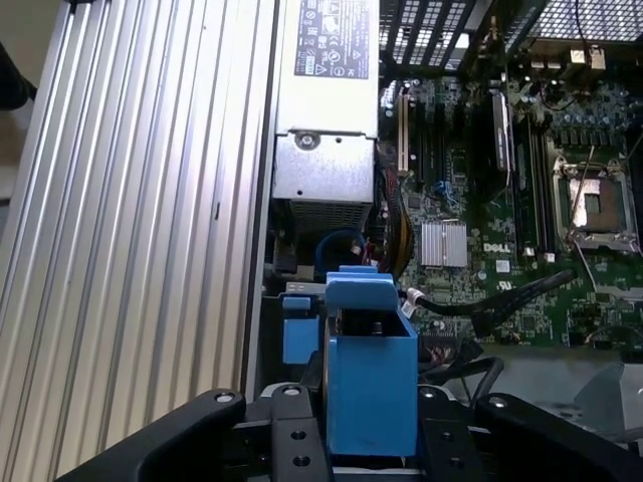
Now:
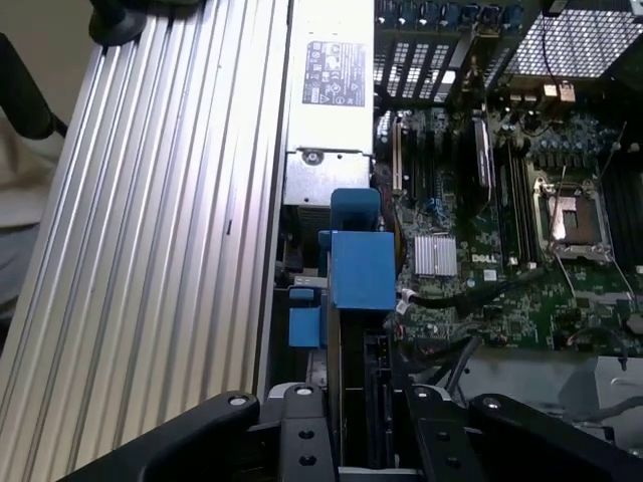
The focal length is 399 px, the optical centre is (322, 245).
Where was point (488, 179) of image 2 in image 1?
[507, 161]
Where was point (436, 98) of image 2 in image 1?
[448, 66]
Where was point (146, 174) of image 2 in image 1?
[124, 152]
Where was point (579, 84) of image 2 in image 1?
[609, 49]
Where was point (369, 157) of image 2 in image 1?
[373, 140]
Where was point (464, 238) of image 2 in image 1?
[475, 225]
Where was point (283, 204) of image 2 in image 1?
[273, 196]
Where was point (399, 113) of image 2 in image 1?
[406, 83]
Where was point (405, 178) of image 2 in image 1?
[412, 157]
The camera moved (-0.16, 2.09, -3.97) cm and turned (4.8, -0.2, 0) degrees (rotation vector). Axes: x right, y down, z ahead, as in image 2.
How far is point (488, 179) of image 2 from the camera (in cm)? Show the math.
Match in image 1: (507, 161)
Lens distortion: small
Without the rotation = (507, 161) rotated by (-4.8, 0.2, 0) degrees = (506, 195)
Parallax in x = 506 - 488 = 18 px
Pixels from centre = 506 - 322 = 184 px
Depth = (focal length · move right - pixels from centre · move ahead) / parallax = (399 · (-0.16) - 184 · (-3.97)) / 18 = (-63.84 - (-730.48)) / 18 = 666.64 / 18 = 37.0 cm
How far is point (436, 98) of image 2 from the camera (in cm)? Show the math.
Match in image 1: (448, 66)
Lens distortion: small
Without the rotation = (448, 66) rotated by (-4.8, 0.2, 0) degrees = (445, 105)
Parallax in x = 445 - 436 = 9 px, too small to triangulate
Estimated depth ≈ 46.9 cm
